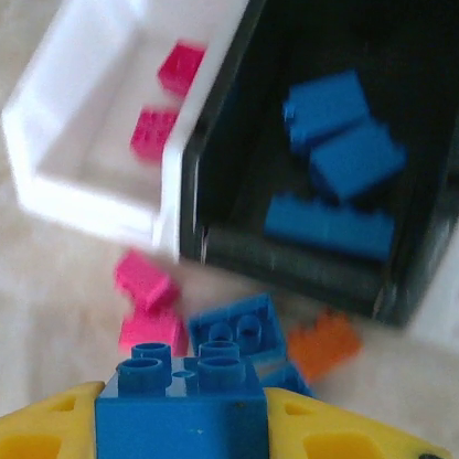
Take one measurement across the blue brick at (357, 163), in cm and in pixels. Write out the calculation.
Real size ≈ 3.5 cm
Edge pixels: (342, 134), (371, 190)
Apparent size = sqrt((371 - 342)^2 + (190 - 134)^2) = 63 px
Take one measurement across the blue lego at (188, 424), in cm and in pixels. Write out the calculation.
Real size ≈ 3.0 cm
Edge pixels: (95, 424), (267, 424)
Apparent size = 267 - 95 = 172 px
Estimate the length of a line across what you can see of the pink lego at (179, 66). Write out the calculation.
Real size ≈ 3.4 cm
Edge pixels: (169, 91), (189, 44)
Apparent size = sqrt((189 - 169)^2 + (91 - 44)^2) = 51 px
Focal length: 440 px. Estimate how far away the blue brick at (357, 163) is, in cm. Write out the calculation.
Distance = focal length * real size / apparent size = 440 * 3.5 / 63 = 24.4 cm
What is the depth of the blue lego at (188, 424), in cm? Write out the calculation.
Distance = focal length * real size / apparent size = 440 * 3.0 / 172 = 7.7 cm
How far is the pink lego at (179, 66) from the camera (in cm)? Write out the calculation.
Distance = focal length * real size / apparent size = 440 * 3.4 / 51 = 29.3 cm
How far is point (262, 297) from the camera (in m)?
0.23
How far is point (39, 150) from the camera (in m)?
0.28
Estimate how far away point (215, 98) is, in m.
0.22
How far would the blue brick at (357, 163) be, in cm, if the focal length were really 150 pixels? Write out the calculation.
Distance = focal length * real size / apparent size = 150 * 3.5 / 63 = 8.3 cm
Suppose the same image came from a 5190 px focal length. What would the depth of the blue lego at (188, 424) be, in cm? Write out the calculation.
Distance = focal length * real size / apparent size = 5190 * 3.0 / 172 = 90.5 cm
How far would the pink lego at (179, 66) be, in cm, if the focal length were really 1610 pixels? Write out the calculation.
Distance = focal length * real size / apparent size = 1610 * 3.4 / 51 = 107.3 cm
